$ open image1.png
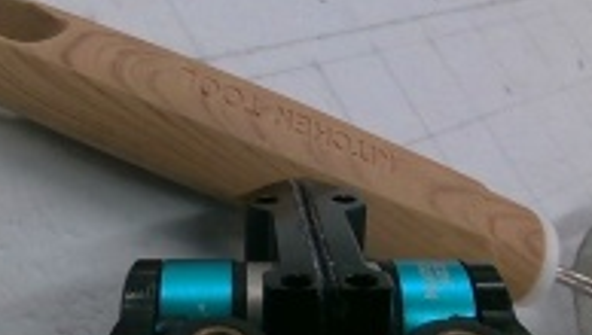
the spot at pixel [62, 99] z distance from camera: 10.1 cm
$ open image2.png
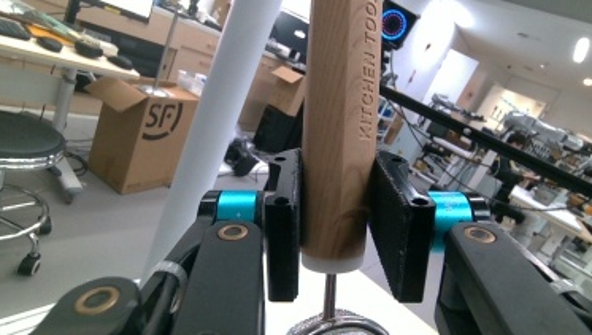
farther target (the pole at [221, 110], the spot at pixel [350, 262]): the pole at [221, 110]
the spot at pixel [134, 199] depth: 175.7 cm
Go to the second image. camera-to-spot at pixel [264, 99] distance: 336.1 cm
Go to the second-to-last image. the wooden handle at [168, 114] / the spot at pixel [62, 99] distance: 1.7 cm
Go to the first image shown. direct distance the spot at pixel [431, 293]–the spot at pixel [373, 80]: 7.8 cm
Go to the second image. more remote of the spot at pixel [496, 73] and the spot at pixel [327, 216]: the spot at pixel [496, 73]
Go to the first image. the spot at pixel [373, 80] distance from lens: 15.2 cm
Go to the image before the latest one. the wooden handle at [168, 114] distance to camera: 10.4 cm
